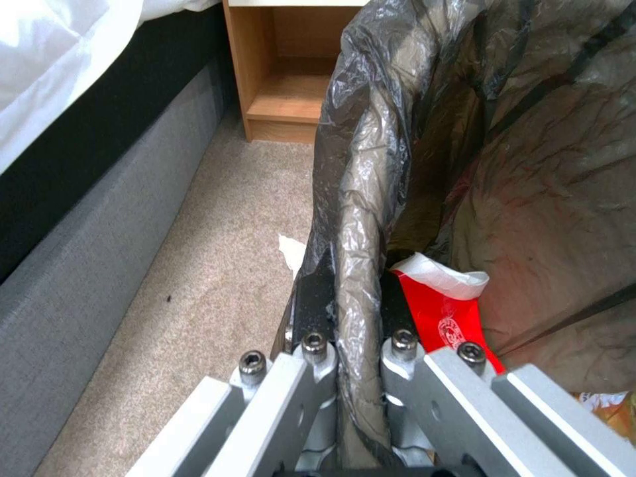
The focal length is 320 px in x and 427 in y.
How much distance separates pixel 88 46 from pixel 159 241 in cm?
32.3

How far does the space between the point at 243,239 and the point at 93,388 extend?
12.56 inches

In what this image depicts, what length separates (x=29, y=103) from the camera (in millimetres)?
357

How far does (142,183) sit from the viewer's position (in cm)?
59.8

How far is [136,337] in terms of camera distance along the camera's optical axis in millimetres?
563

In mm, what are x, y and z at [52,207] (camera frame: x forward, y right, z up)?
(426, -351, 33)

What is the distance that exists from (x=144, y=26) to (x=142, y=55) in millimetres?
36

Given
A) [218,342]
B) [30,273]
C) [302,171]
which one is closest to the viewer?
[30,273]

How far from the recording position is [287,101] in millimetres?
890

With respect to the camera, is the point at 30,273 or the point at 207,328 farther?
the point at 207,328

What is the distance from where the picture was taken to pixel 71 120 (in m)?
0.43

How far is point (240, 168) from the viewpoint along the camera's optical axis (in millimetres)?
807

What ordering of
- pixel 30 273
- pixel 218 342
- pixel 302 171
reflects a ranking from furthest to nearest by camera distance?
pixel 302 171, pixel 218 342, pixel 30 273

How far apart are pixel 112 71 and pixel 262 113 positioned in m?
0.41

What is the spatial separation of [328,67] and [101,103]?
0.66 metres

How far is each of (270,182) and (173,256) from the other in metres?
0.25

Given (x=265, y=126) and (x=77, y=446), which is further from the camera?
(x=265, y=126)

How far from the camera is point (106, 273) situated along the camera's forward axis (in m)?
0.53

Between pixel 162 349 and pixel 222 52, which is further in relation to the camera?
pixel 222 52

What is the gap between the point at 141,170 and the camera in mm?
590

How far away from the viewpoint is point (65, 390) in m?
0.47

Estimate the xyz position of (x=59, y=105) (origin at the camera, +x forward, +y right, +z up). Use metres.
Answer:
(0.389, -0.313, 0.123)

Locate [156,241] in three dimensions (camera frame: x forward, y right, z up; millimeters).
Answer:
(656, -326, -2)
